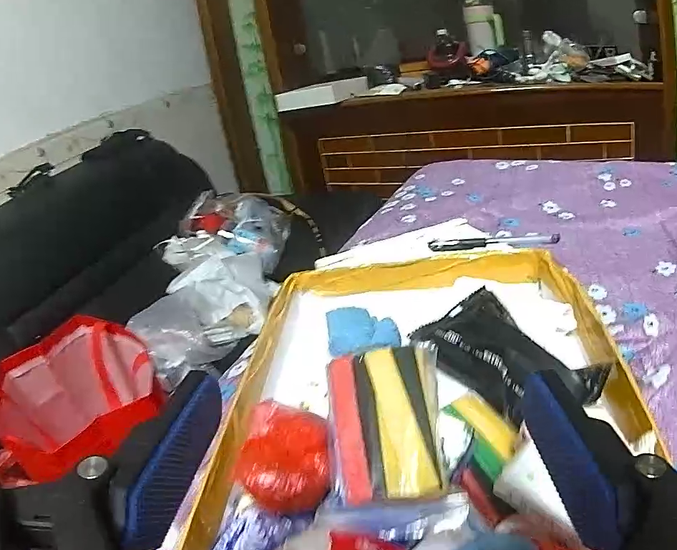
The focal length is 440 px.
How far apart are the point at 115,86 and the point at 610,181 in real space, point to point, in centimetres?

154.2 cm

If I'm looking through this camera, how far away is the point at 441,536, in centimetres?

16.2 cm

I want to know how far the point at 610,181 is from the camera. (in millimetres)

541 mm

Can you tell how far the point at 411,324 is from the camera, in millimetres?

336 mm

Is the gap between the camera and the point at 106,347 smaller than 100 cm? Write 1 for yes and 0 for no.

1

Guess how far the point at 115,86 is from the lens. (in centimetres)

134.0 cm

